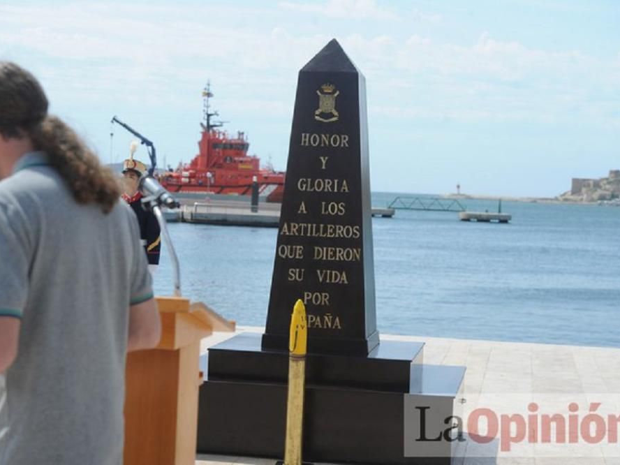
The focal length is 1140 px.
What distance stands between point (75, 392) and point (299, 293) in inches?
158

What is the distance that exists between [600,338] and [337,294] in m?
18.4

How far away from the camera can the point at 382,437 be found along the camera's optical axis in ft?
19.7

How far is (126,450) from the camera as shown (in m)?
3.55

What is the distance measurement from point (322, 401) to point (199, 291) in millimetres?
27543

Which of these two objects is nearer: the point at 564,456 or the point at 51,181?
the point at 51,181

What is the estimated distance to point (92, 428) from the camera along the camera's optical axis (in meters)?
2.34

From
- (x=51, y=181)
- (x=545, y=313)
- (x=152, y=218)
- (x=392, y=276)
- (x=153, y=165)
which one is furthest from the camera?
(x=392, y=276)

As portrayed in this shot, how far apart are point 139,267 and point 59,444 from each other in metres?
0.44

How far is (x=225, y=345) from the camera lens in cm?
637

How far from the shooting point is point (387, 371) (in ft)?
19.9

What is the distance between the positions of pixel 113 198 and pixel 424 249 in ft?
211

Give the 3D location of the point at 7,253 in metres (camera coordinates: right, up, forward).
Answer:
(-0.57, -0.04, 2.15)

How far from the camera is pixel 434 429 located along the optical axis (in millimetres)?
5891

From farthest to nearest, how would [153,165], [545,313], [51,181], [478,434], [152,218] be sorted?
[545,313] > [152,218] > [478,434] > [153,165] > [51,181]

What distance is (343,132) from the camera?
6.26m

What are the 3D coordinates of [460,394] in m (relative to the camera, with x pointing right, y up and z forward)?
(0.98, -1.06, 7.44)

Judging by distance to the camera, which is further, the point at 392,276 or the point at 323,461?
the point at 392,276

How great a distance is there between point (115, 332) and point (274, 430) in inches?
150

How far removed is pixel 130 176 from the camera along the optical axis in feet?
23.8

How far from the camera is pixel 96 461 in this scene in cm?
234

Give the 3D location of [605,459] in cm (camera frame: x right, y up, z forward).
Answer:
(163, -125, 629)

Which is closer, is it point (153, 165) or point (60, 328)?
point (60, 328)
